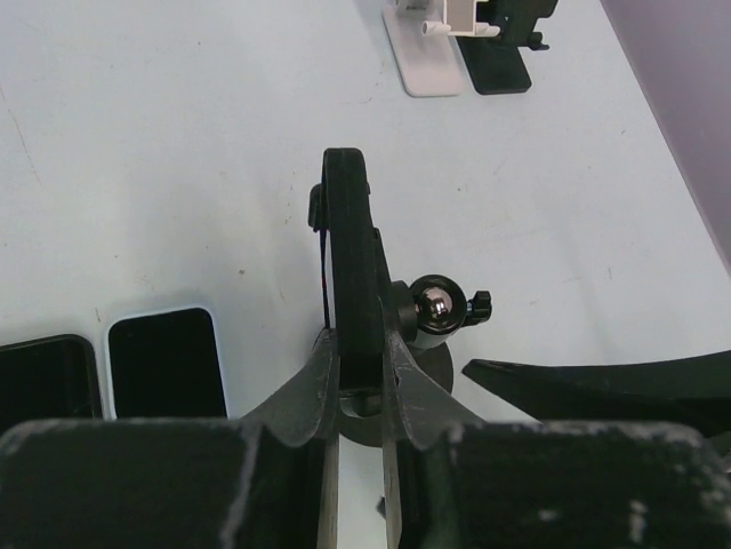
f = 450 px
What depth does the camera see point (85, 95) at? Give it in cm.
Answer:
35.9 cm, roughly.
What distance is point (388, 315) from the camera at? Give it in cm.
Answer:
Looks like 17.1 cm.
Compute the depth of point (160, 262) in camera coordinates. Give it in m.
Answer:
0.340 m.
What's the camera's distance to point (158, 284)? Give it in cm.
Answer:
Point (158, 284) sits about 33.5 cm away.
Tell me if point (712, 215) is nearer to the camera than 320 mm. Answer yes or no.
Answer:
No
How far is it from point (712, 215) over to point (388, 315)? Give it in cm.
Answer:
I get 59.2 cm.
